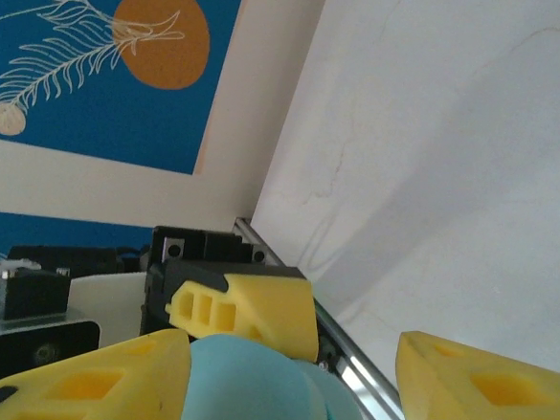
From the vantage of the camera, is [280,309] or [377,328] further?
[377,328]

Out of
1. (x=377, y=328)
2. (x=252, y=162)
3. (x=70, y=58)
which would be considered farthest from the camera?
(x=252, y=162)

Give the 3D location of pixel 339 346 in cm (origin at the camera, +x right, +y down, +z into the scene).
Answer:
(8.4, 19.3, 52.5)

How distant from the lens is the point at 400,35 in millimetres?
506

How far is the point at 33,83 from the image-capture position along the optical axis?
57.5cm

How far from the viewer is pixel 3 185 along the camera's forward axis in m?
0.612

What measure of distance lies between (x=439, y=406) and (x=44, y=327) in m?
0.136

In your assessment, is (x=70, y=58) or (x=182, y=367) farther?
(x=70, y=58)

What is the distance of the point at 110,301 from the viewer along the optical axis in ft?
0.564

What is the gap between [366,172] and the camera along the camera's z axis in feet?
1.732

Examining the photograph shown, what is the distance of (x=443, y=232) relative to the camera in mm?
415

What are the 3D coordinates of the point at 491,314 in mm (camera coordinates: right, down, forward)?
(207, 102, 360)

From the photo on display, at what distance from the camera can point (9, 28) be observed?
53.7cm

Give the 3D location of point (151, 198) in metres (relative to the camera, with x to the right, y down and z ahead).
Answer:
(-0.249, -0.022, 0.733)

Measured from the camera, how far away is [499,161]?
37.3 cm

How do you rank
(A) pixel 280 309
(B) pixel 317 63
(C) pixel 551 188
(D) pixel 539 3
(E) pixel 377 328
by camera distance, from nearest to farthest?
(A) pixel 280 309 < (C) pixel 551 188 < (D) pixel 539 3 < (E) pixel 377 328 < (B) pixel 317 63

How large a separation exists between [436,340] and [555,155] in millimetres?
337

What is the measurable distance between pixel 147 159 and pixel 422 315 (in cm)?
53.6

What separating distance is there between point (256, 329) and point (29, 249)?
18.4cm

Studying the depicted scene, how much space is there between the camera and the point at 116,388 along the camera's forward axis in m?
0.064

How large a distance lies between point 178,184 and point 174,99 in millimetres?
162

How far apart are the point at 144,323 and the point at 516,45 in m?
0.424

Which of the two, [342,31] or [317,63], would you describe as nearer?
[342,31]
